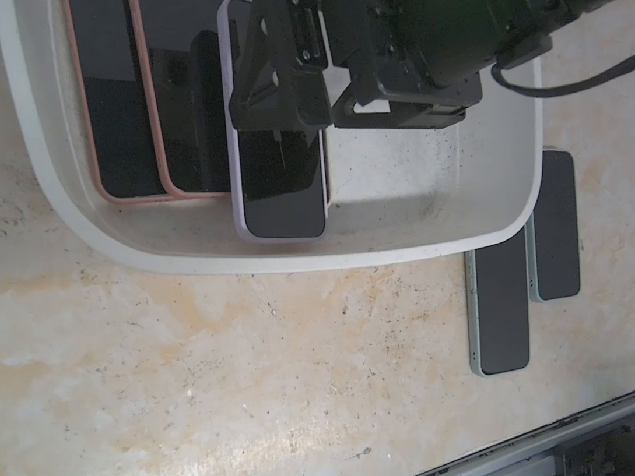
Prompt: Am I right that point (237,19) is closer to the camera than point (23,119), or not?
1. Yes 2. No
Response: 2.

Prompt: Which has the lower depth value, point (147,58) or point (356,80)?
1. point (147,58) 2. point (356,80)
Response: 2.

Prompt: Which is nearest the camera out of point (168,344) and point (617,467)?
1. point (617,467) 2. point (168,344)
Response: 2.

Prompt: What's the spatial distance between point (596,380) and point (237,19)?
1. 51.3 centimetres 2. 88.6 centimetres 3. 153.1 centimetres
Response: 1.

